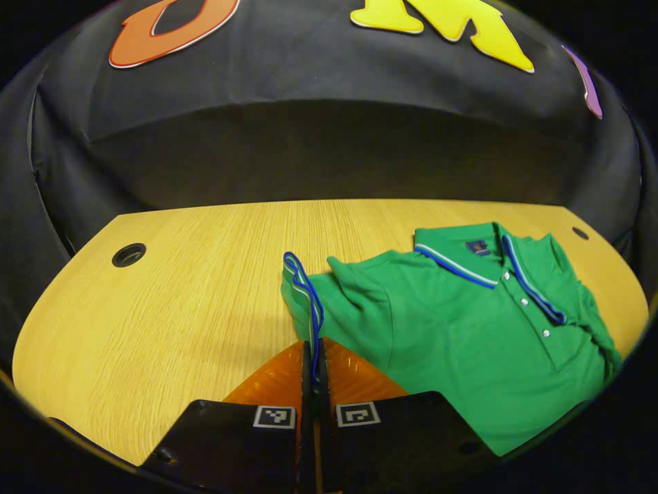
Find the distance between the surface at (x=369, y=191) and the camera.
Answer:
319mm
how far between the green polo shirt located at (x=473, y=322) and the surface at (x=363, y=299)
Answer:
121mm
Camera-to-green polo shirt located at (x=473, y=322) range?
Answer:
173mm
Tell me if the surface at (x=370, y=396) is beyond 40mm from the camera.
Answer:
Yes
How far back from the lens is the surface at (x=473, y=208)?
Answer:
363mm
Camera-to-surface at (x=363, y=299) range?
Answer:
196mm
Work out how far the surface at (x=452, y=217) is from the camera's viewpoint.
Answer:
335mm
